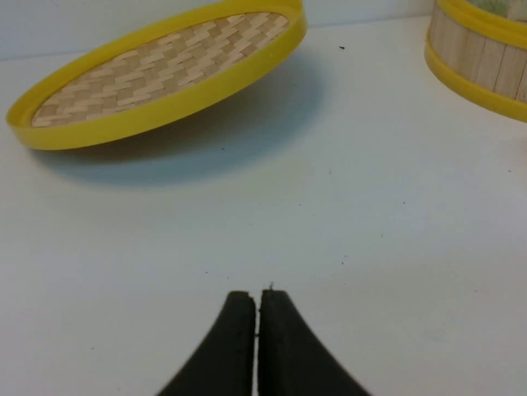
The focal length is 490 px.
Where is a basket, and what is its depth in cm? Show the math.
Location: (519, 66)
Endpoints: (499, 113), (525, 24)
Size in the image = sqrt((525 - 499)^2 + (113 - 24)^2) = 93 px
Real size ≈ 7.1 cm
Distance = focal length * real size / size in the image = 490 * 7.1 / 93 = 37.4 cm
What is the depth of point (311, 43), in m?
0.54
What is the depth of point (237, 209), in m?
0.35
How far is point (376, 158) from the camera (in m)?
0.38
